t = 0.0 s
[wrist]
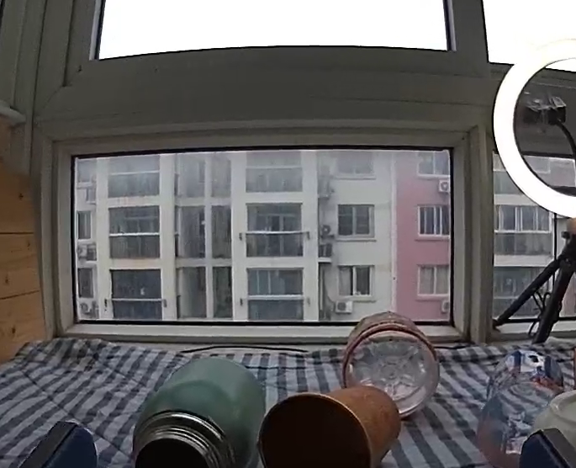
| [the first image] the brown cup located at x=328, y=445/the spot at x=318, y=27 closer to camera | brown cup located at x=328, y=445 |
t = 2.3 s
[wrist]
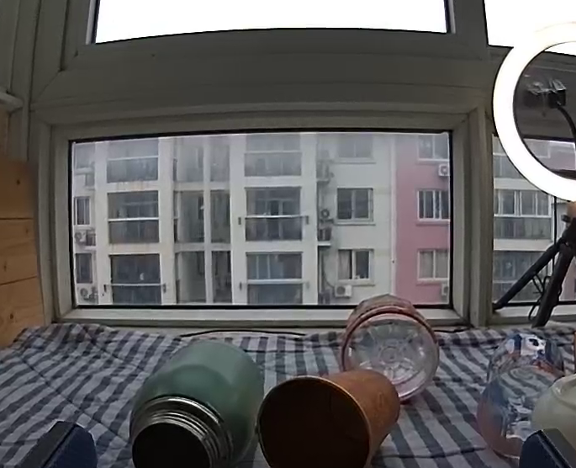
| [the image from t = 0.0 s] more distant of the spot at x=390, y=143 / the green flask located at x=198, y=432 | spot at x=390, y=143 |
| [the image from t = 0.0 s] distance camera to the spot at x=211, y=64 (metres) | 0.780 |
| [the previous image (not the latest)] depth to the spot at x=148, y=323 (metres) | 0.838 |
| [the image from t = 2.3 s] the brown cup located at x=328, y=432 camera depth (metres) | 0.312 |
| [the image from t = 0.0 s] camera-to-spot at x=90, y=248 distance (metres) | 0.843 |
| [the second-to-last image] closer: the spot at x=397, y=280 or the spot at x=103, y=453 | spot at x=103, y=453 |
